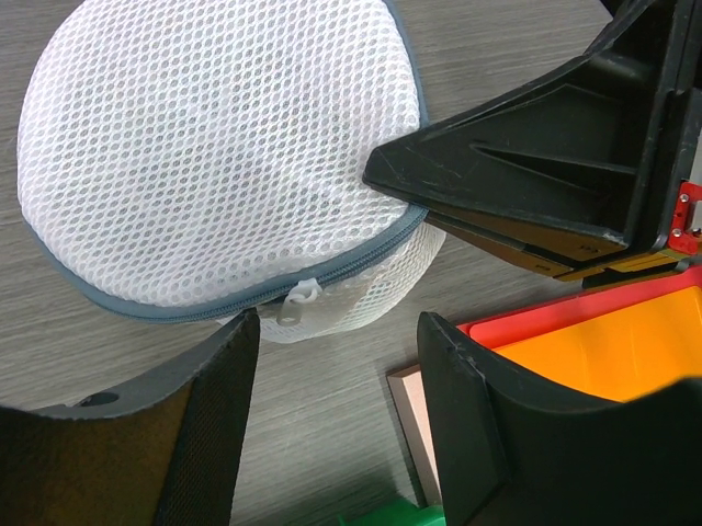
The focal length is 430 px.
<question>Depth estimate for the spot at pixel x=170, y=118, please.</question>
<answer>Roughly 14.6 centimetres.</answer>
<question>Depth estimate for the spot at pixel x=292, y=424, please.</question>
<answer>Roughly 27.5 centimetres.</answer>
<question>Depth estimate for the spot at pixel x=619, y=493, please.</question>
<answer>Roughly 4.9 centimetres.</answer>
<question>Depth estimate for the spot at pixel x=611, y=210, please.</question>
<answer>Roughly 12.5 centimetres.</answer>
